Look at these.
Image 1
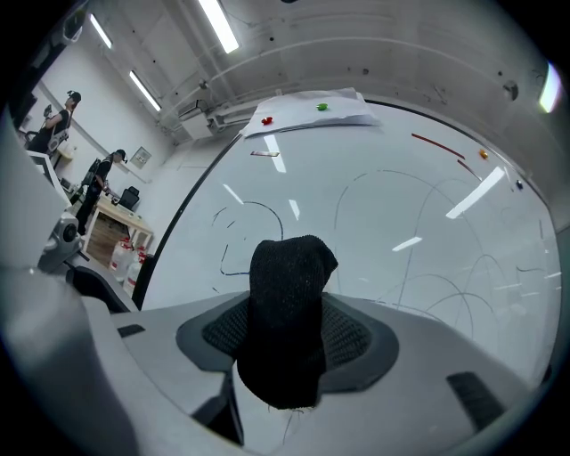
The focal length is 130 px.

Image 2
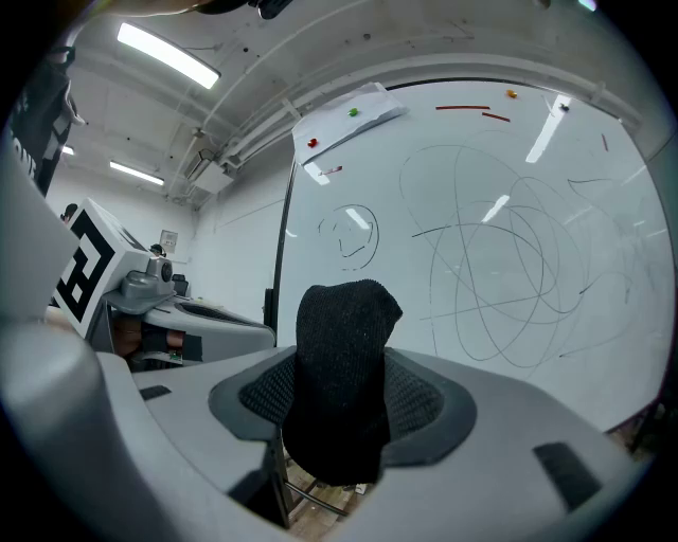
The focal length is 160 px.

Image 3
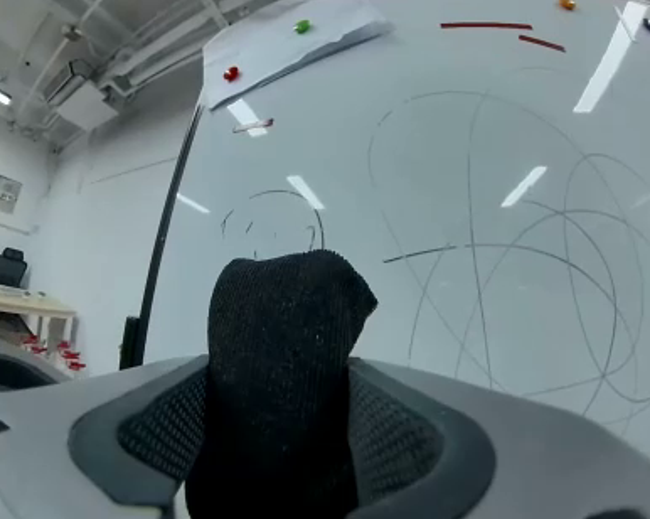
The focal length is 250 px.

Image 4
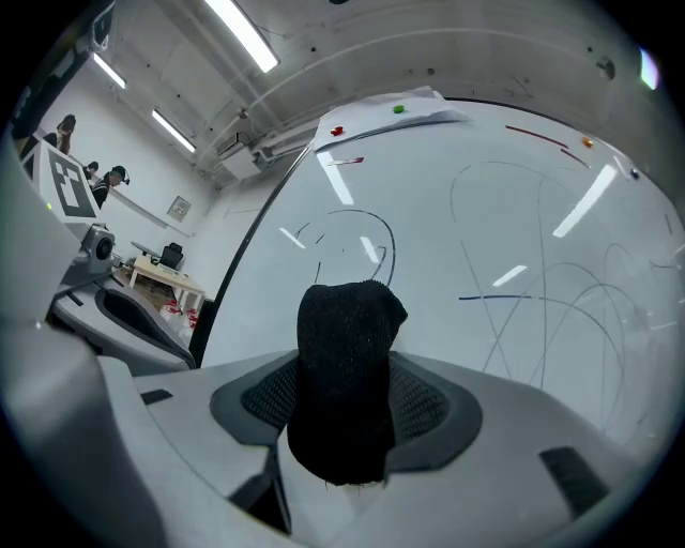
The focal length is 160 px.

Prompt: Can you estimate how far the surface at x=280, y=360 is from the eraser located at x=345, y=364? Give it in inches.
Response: The real-world distance between the eraser located at x=345, y=364 and the surface at x=280, y=360 is approximately 1.4 in.

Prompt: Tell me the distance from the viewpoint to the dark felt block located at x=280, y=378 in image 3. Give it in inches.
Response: The camera depth at the dark felt block located at x=280, y=378 in image 3 is 3.7 in.

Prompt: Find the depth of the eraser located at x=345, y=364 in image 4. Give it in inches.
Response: By my estimate, the eraser located at x=345, y=364 in image 4 is 3.2 in from the camera.

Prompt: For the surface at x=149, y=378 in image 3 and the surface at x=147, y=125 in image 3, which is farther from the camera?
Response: Between the surface at x=149, y=378 in image 3 and the surface at x=147, y=125 in image 3, the one lying at greater depth is the surface at x=147, y=125 in image 3.

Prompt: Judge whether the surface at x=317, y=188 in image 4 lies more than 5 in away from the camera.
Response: Yes.

